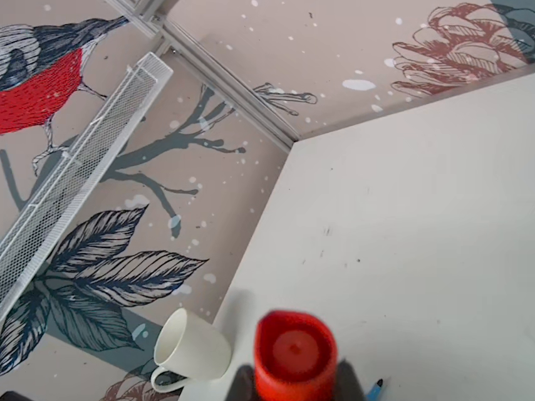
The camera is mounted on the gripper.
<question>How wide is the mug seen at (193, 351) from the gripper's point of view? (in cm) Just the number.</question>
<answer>11.2</answer>
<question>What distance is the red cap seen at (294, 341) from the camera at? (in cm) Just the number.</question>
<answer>7.4</answer>
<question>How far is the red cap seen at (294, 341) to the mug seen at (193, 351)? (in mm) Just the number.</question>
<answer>644</answer>
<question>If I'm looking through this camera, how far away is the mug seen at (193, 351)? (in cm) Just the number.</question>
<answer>64.3</answer>
